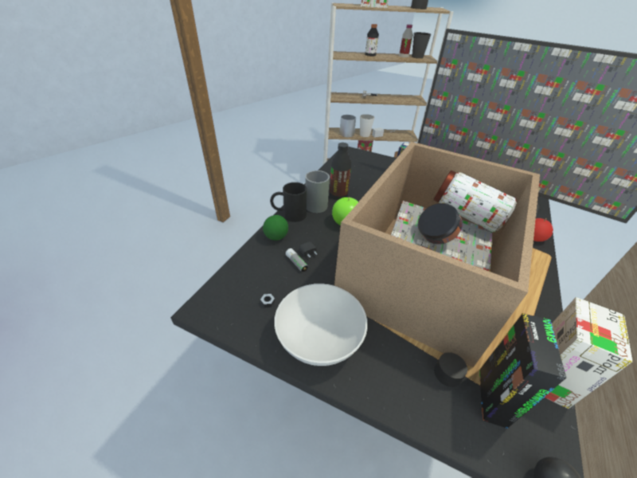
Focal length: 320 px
What's the range from the camera to the can at (439, 223)? Roughly is fine. Answer: 66 cm.
What's the range from the camera to the monitor at (541, 115)? Roughly is fine. Answer: 83 cm.
What's the range from the camera to the spot at pixel (396, 276)? Roughly is fine. Answer: 57 cm.
What's the range from the camera to the jar at (476, 201)? Roughly is fine. Answer: 69 cm.
What's the range from the camera to the spot at pixel (184, 364)? Roughly is fine. Answer: 125 cm.
What's the range from the camera to the bottle at (340, 173)? Roughly is fine. Answer: 94 cm.
How far into the scene is the spot at pixel (306, 353), counting from the camera? Roughly is fine. Answer: 61 cm.
Please determine how far apart the spot at pixel (434, 363) and the monitor at (541, 115) are. Roughly is fine. Answer: 70 cm.
